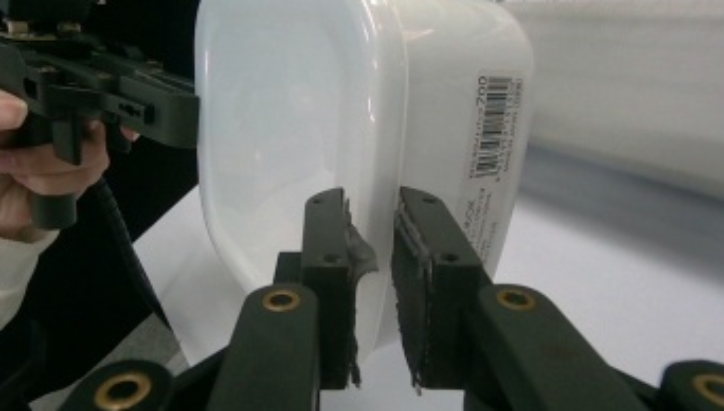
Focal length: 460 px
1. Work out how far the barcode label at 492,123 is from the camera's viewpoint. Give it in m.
Roughly 0.139 m from the viewpoint.
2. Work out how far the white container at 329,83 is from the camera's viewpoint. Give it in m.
Roughly 0.120 m from the viewpoint.
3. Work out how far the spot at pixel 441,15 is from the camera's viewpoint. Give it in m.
Roughly 0.120 m from the viewpoint.
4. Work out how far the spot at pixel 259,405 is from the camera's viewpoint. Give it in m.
Roughly 0.049 m from the viewpoint.
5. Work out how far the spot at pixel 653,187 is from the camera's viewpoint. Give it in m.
Roughly 0.276 m from the viewpoint.
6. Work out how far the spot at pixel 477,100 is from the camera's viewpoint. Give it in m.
Roughly 0.130 m from the viewpoint.
